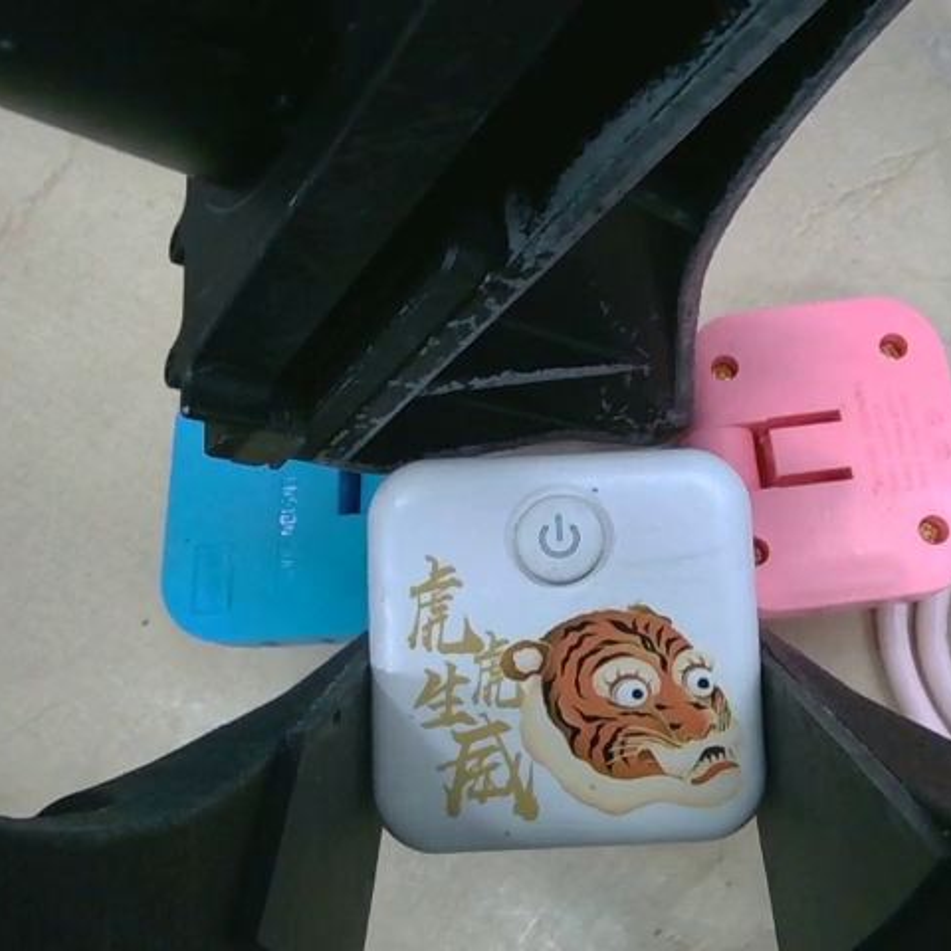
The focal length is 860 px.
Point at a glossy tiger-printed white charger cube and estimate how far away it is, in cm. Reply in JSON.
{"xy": [563, 613], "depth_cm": 12.1}
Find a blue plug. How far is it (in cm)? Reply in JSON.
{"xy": [266, 526], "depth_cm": 18.5}
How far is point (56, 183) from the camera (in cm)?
26.4
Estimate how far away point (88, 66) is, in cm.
7.5
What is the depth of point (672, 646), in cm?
12.1
